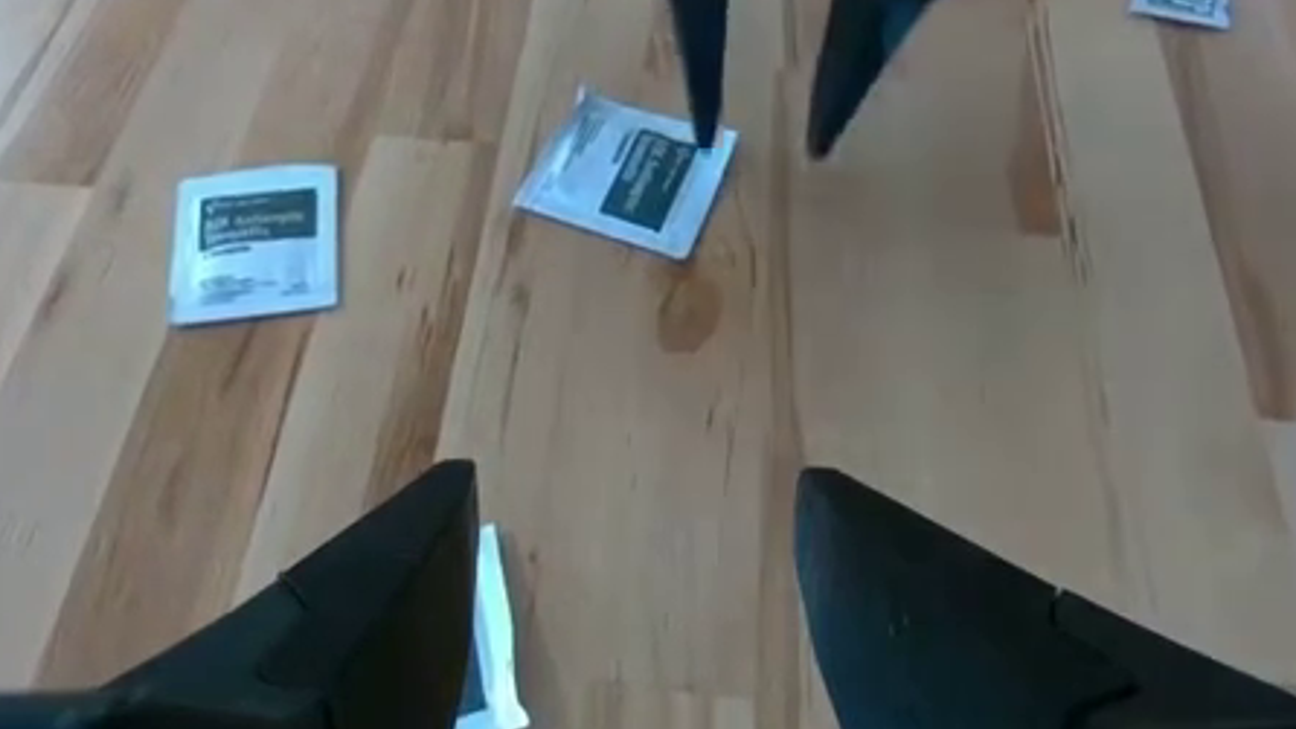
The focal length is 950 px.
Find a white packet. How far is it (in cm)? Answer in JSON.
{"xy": [254, 219], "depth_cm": 30.1}
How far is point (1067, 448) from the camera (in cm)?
25.2
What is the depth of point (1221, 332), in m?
0.268
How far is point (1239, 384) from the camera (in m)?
0.259
